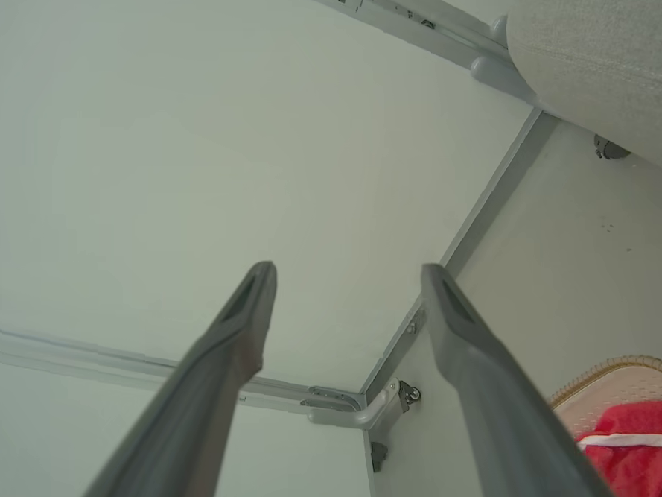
The camera sees the spot at pixel (441, 285) at a depth of 10 cm.
The segment joining the spot at pixel (540, 127) and the spot at pixel (261, 60) has a length of 59 cm.
Given the spot at pixel (139, 207) and the spot at pixel (494, 425), the farther one from the lens is the spot at pixel (139, 207).
The straight-line distance between the spot at pixel (179, 219) and the spot at pixel (139, 207) is 9 cm.
Looking through the camera, the spot at pixel (540, 127) is about 78 cm away.
The 3D distance between the spot at pixel (494, 425) and the spot at pixel (410, 174) comes to 79 cm.
Between the spot at pixel (261, 60) and the spot at pixel (179, 219), the nearer to the camera turns out to be the spot at pixel (261, 60).
